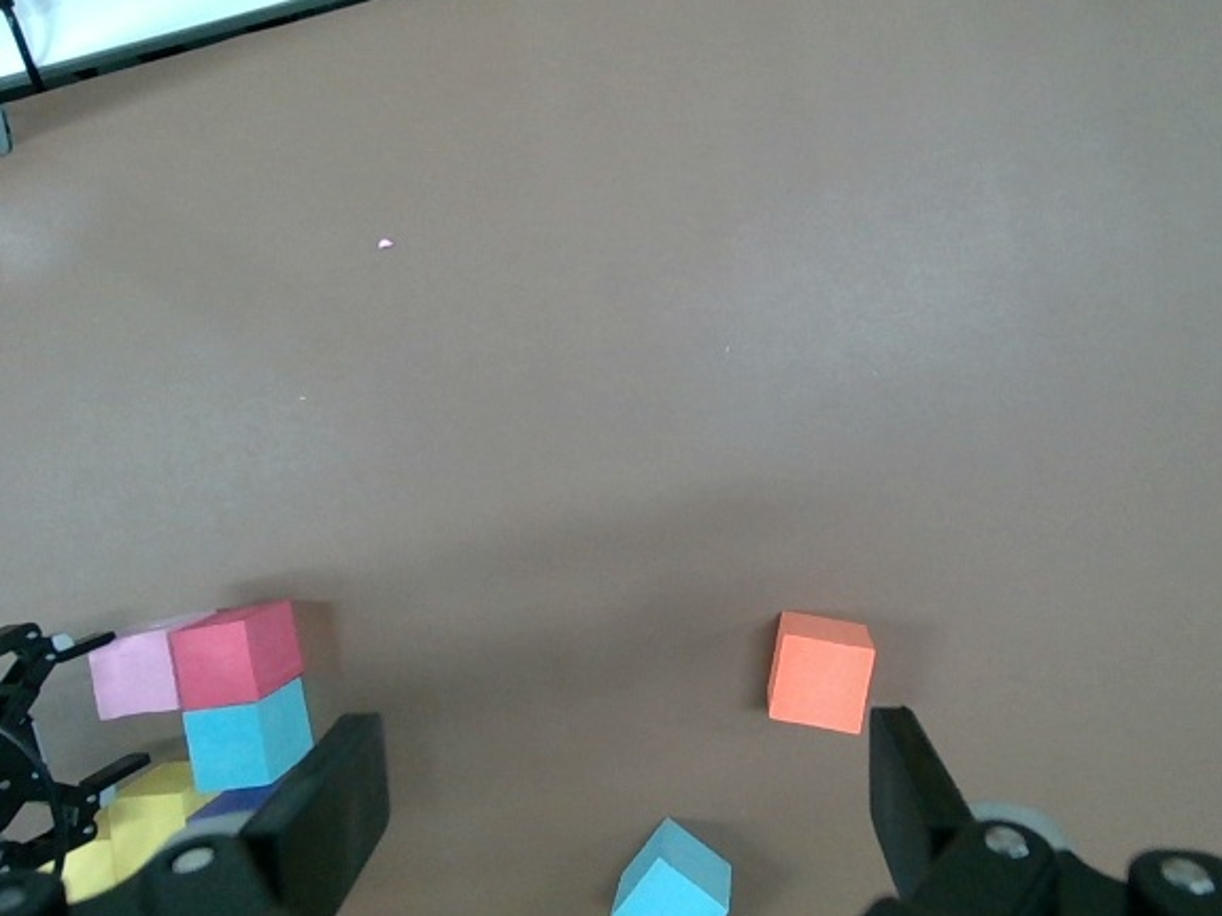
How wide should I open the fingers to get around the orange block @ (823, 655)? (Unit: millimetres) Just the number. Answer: 64
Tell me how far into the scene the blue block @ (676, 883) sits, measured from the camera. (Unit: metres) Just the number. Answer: 0.562
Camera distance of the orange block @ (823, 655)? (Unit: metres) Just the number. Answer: 0.547
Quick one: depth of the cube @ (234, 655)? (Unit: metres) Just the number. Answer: 0.584
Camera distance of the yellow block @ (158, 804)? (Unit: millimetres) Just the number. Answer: 605
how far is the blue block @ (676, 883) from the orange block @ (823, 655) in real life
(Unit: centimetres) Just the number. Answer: 19.0
